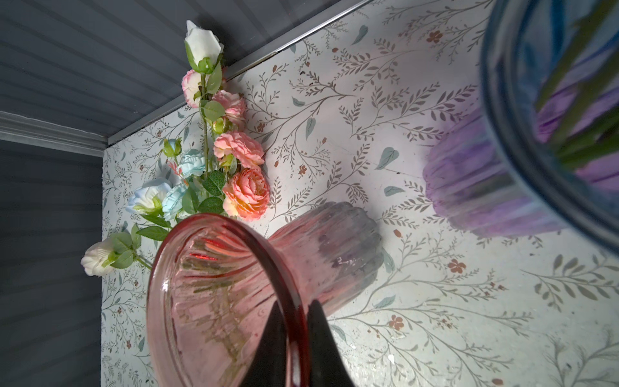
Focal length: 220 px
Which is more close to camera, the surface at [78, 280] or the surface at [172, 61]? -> the surface at [172, 61]
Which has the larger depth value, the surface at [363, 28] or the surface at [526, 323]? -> the surface at [363, 28]
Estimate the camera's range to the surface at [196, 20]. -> 13.4 inches
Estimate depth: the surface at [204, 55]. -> 12.8 inches
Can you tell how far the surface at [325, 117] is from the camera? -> 12.4 inches
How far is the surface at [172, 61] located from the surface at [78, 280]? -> 22.9 inches
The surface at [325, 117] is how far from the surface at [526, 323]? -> 11.8 inches
